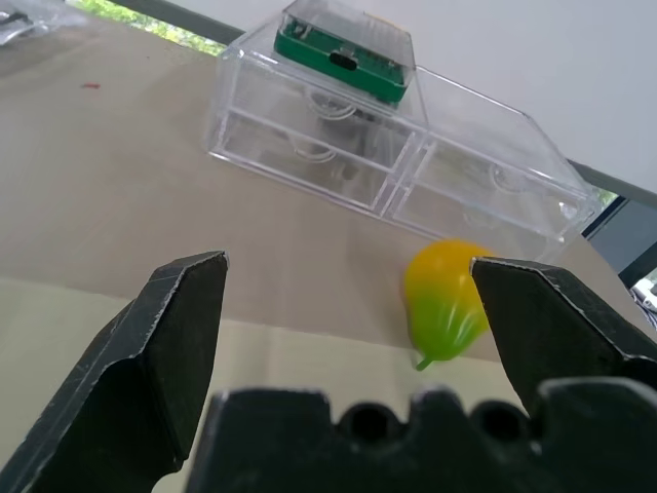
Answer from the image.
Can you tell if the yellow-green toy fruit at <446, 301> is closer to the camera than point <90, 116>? yes
